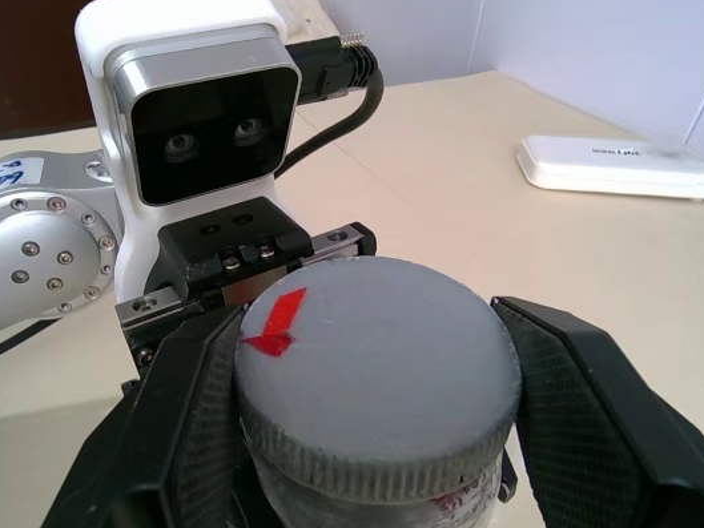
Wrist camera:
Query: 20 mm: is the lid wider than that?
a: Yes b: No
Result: a: Yes
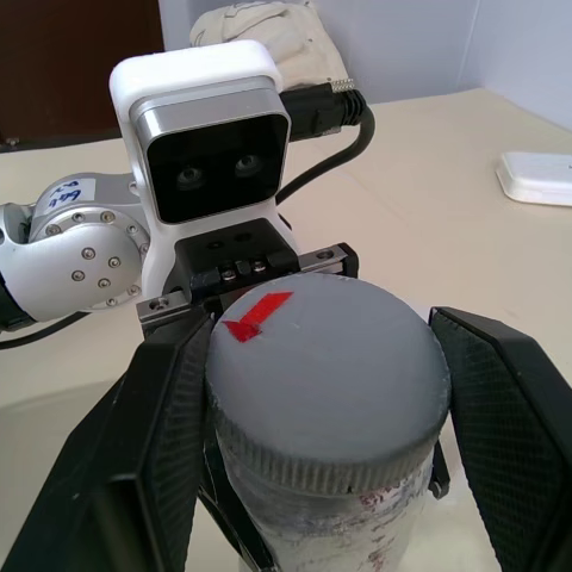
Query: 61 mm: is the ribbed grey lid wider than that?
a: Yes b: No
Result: b: No
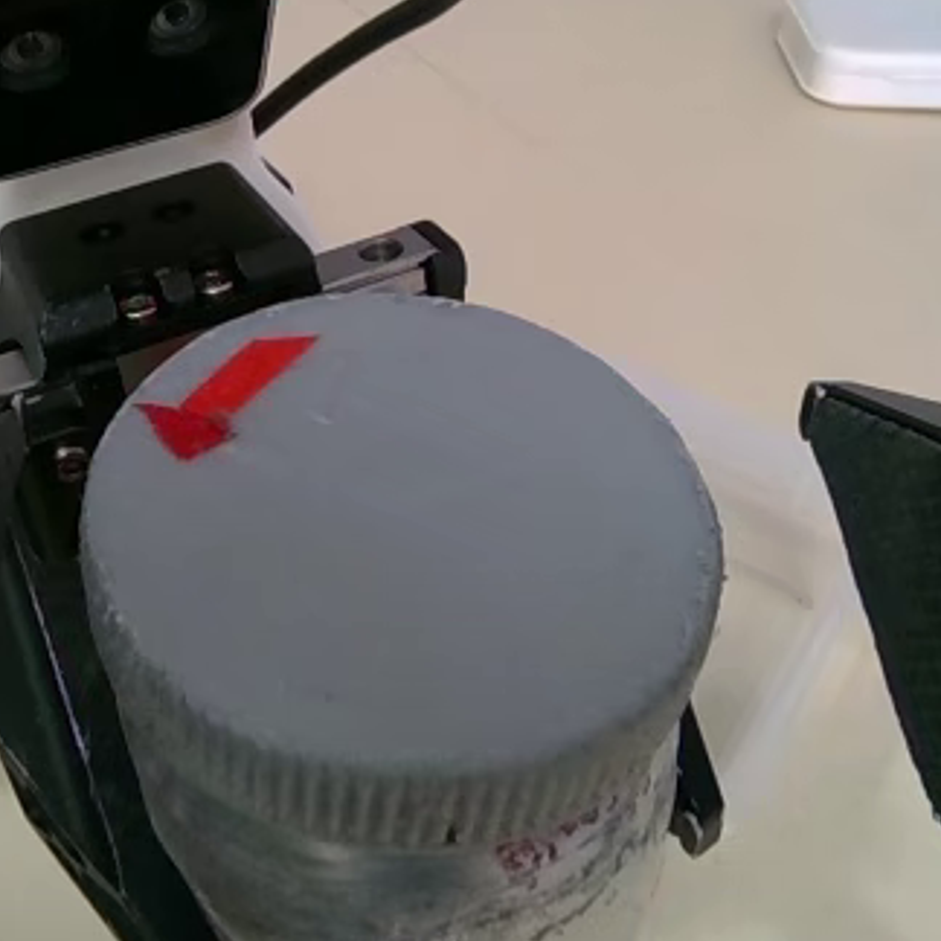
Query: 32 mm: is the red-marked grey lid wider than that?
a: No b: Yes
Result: b: Yes
